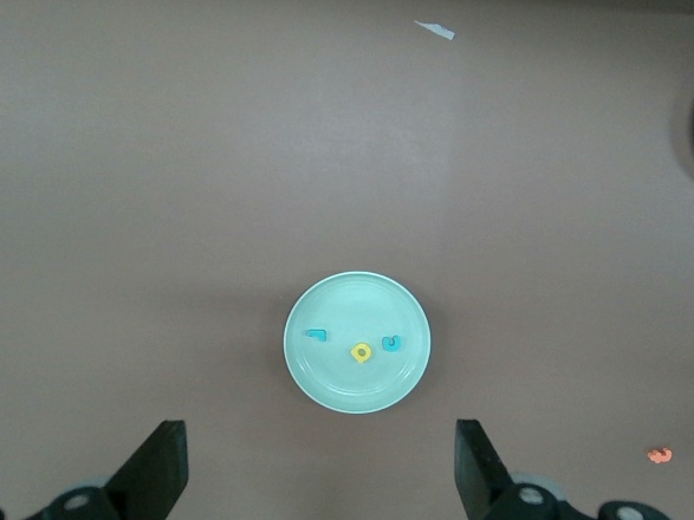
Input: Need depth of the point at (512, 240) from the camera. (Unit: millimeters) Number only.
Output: 623
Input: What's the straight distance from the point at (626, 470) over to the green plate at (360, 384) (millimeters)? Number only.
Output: 414
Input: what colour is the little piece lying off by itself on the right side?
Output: orange
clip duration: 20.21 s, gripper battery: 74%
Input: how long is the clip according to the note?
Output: the clip lasts 20.21 s.
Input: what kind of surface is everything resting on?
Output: a plain, smooth greyish-brown surface
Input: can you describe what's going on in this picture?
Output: a round plate sits on a plain surface with three small colourful pieces on it. a small loose piece lies off to the lower right and a pale scrap is near the top. two dark gripper fingers poke in from the bottom edge.
